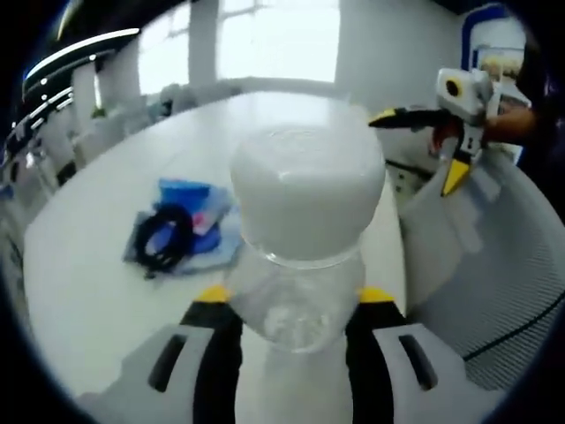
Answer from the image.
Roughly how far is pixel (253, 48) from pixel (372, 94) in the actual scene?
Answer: Approximately 1.73 m.
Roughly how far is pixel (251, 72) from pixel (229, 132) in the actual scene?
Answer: Approximately 2.25 m.
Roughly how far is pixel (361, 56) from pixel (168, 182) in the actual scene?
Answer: Approximately 2.39 m.
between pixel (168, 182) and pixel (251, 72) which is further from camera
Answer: Pixel (251, 72).
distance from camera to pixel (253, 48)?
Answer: Approximately 1.87 m.
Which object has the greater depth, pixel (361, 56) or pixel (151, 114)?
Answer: Pixel (151, 114).
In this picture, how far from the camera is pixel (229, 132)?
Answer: Approximately 0.62 m.
